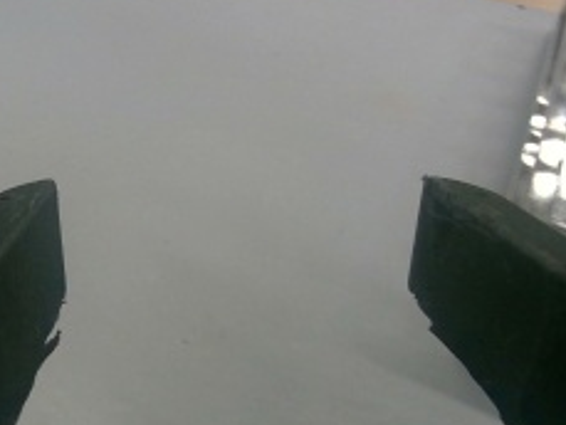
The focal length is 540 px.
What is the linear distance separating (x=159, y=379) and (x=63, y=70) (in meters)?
0.198

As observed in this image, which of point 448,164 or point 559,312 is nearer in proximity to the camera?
point 559,312

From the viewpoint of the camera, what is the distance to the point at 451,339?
0.304ft

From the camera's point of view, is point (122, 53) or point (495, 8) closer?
point (122, 53)

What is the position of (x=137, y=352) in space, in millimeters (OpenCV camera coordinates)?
(-53, 51, 188)

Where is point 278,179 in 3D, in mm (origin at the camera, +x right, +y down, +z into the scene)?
(-3, -15, 251)

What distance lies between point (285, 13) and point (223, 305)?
0.716ft

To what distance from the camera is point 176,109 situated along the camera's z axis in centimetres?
27.9

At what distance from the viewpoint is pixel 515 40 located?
0.342 m

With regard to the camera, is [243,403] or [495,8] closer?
[243,403]

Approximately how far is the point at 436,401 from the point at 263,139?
5.57 inches

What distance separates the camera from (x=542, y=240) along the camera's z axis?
3.20 inches

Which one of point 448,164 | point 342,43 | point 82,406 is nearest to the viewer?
point 82,406

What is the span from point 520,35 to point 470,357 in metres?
0.309

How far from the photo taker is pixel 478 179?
0.261 metres

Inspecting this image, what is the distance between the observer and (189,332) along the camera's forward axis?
7.71 inches

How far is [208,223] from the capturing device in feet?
0.755

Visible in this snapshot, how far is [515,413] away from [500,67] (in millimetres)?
280

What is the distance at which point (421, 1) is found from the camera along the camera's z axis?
14.49 inches

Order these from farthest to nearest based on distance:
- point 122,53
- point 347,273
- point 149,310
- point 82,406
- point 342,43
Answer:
point 342,43
point 122,53
point 347,273
point 149,310
point 82,406

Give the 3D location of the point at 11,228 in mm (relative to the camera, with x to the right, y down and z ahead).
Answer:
(-41, 2, 76)

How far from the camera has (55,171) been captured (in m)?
0.242

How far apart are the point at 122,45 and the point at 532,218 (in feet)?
0.925
